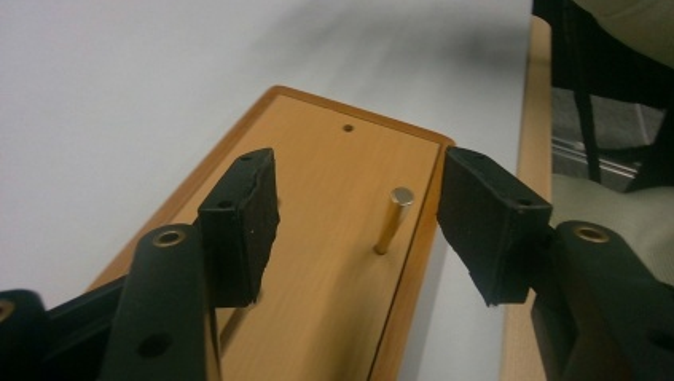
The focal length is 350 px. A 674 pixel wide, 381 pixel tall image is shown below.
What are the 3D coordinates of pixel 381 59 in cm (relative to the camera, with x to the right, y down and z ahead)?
(3.9, -11.4, 30.1)

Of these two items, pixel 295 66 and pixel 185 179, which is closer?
pixel 185 179

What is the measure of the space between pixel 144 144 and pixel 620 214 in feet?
1.043

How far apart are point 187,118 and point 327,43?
0.480 feet

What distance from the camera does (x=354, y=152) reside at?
0.222m

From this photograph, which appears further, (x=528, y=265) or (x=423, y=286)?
(x=423, y=286)

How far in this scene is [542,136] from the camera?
25.9cm

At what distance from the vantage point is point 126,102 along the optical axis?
9.74 inches

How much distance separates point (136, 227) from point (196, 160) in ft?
0.178

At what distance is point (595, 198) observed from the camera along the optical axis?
0.236 m

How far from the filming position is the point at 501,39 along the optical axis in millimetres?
338

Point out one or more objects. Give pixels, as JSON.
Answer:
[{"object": "short metal peg", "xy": [392, 219]}]

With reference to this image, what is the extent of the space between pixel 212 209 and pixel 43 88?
0.270 meters

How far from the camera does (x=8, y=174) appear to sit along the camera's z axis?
0.203 metres

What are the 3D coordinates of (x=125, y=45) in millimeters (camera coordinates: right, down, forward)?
(-180, -123, 291)

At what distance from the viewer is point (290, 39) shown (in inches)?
12.38

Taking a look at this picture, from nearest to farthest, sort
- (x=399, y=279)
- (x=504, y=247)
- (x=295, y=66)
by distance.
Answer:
(x=504, y=247) < (x=399, y=279) < (x=295, y=66)

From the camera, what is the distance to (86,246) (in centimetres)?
17.8
